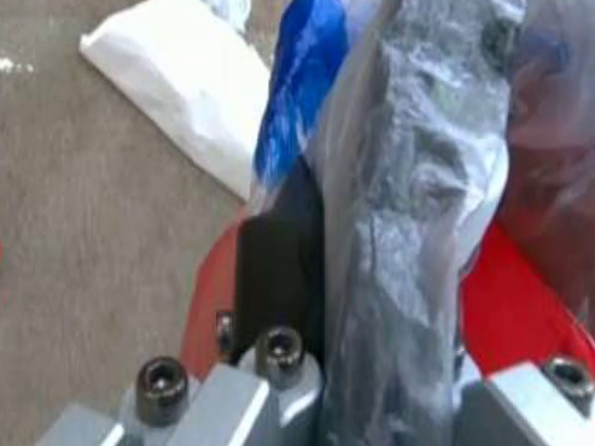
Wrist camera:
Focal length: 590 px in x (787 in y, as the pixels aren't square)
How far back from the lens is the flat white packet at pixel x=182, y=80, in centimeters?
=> ~49.5 centimeters
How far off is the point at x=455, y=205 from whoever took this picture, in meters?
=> ~0.097 meters
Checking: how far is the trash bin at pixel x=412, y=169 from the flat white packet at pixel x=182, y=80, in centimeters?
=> ~42.2 centimeters
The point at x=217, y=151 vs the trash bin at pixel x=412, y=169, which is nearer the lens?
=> the trash bin at pixel x=412, y=169
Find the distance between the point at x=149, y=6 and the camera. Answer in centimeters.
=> ~50.6 centimeters
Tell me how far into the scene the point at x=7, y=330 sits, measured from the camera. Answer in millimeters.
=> ~406 millimeters
